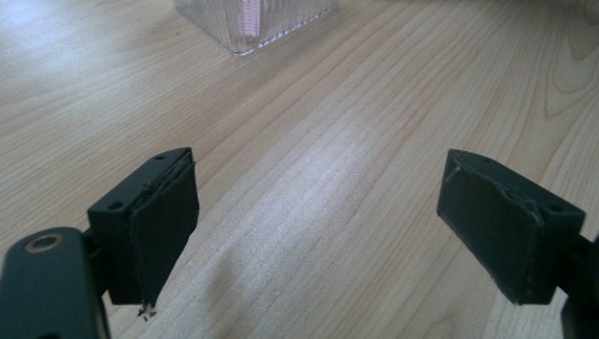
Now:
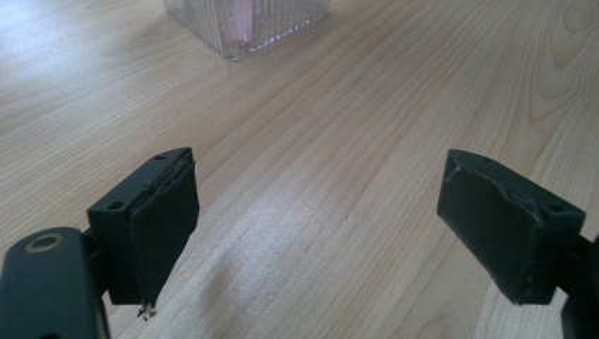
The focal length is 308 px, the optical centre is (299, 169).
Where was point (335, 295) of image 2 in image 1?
[342, 292]
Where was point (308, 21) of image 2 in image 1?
[317, 16]
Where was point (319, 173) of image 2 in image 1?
[327, 169]
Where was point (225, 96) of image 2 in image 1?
[233, 92]
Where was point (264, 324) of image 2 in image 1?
[271, 319]
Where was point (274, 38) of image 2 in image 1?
[282, 34]
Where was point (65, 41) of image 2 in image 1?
[76, 38]
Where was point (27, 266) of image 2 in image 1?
on the gripper
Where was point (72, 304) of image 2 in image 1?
on the gripper
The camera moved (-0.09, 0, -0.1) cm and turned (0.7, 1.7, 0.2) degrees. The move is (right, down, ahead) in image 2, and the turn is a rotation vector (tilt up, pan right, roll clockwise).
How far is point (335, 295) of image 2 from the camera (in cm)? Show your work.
Match in image 1: (342, 292)
Lens distortion: small
Corrected for the turn = (342, 292) rotated by (-0.7, -1.7, -0.2) degrees = (333, 296)
Disparity in x = 333 − 335 = -2 px, too small to triangulate
Depth ≈ 12.6 cm
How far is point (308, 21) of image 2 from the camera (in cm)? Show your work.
Match in image 1: (317, 16)
Lens distortion: small
Corrected for the turn = (317, 16) rotated by (-0.7, -1.7, -0.2) degrees = (307, 21)
Disparity in x = 307 − 308 = -1 px, too small to triangulate
Depth ≈ 23.0 cm
